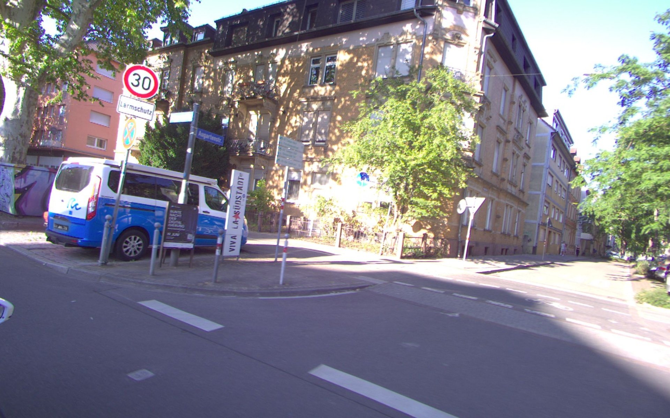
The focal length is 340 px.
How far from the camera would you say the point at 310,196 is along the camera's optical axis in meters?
20.8

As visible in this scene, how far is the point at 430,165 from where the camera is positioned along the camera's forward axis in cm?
1428

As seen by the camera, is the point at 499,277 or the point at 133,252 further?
the point at 499,277

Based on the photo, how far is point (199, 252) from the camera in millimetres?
10052

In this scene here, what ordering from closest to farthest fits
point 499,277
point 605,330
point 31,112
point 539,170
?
1. point 605,330
2. point 499,277
3. point 31,112
4. point 539,170

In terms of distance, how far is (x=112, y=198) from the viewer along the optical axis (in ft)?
23.3

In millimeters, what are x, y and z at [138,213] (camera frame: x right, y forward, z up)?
(-4337, 7528, 106)

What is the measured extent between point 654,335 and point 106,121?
50924 millimetres

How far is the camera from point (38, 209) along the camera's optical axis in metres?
10.4

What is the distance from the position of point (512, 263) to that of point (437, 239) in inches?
273

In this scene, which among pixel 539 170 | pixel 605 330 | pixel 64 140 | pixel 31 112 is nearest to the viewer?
pixel 605 330

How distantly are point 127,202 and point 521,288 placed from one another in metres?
10.6

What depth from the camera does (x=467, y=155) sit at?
16.7 m

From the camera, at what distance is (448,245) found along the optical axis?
1717cm

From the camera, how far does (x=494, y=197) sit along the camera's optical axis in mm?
22141

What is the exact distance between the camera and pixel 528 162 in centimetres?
2782

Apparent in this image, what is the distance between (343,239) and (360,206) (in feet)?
6.54

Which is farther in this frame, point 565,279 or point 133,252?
point 565,279

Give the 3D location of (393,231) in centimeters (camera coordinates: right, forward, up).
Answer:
(296, 1778, -64)

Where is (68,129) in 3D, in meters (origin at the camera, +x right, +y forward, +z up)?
(-29.88, 38.45, 9.52)

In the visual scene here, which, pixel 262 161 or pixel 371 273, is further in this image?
pixel 262 161

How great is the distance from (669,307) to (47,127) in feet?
182

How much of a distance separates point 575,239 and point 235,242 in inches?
2752
